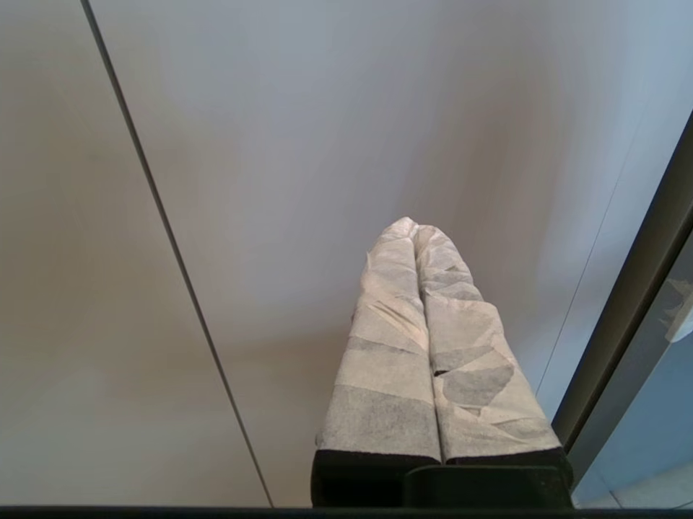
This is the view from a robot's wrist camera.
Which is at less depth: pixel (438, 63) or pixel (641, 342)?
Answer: It's pixel (438, 63).
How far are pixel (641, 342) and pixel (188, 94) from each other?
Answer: It's about 26.2 in.
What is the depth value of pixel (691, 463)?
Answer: It's 40.9 in away.
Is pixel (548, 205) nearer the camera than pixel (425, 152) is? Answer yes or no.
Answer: no
